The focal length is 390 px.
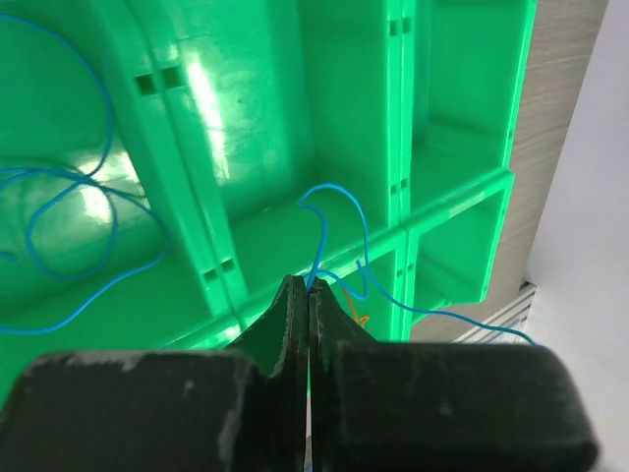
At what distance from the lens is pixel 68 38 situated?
0.17 metres

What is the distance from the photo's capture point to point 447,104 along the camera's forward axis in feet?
1.01

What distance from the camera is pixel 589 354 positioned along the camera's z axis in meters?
0.64

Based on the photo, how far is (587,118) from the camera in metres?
0.51

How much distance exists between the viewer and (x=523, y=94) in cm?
41.4

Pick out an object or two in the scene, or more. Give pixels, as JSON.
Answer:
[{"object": "thin blue cable", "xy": [323, 236]}]

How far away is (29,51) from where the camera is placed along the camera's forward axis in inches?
6.71

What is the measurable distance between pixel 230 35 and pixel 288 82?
47mm

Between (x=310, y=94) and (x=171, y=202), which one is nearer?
(x=171, y=202)

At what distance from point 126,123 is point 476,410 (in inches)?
7.13

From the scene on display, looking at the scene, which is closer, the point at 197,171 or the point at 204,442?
the point at 204,442

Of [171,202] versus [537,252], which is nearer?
[171,202]

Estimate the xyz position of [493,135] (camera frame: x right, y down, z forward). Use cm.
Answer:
(13.5, -7.8, 28.9)

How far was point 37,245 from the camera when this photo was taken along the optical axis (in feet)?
0.68

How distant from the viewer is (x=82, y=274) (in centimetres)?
22.4

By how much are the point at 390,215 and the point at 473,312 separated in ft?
1.33

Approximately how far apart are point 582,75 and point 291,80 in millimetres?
423

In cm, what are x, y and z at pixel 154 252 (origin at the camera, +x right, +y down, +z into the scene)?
(-10.2, 0.9, 24.5)
